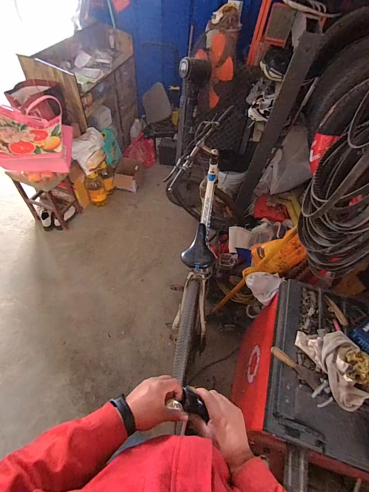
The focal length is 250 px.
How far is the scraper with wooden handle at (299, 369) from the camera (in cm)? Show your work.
Edges: (273, 346), (319, 385)
Real size ~ 19.7 cm
Size in pixels = sqrt((319 - 273)**2 + (385 - 346)**2) = 60 px
Depth = focal length * real size / size in pixels = 250 * 19.7 / 60 = 82.1 cm
